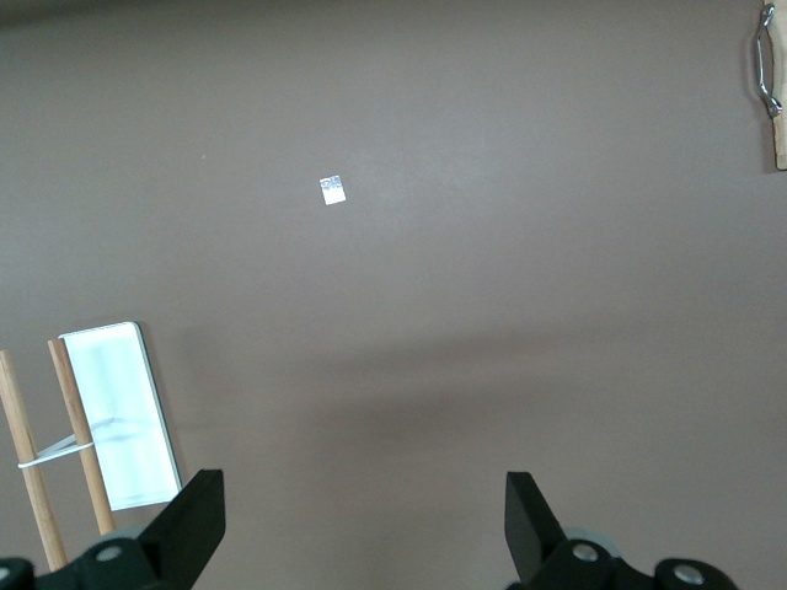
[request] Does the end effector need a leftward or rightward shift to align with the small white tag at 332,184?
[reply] left
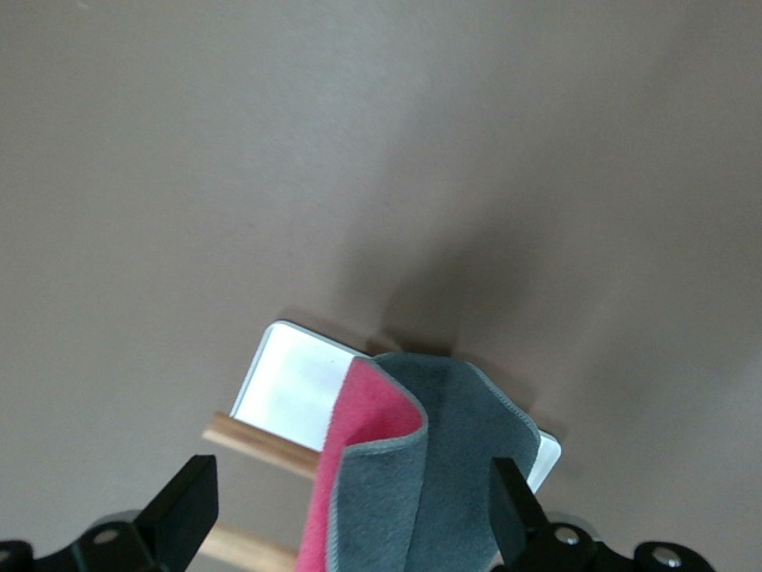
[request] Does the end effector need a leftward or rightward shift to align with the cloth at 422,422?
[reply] right
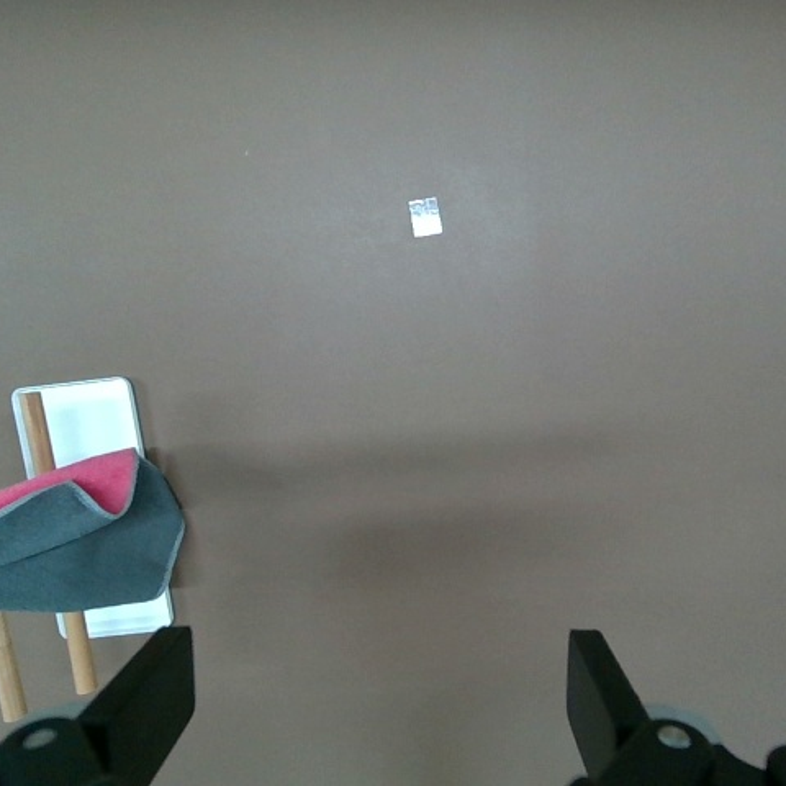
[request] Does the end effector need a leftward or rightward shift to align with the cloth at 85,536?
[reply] left
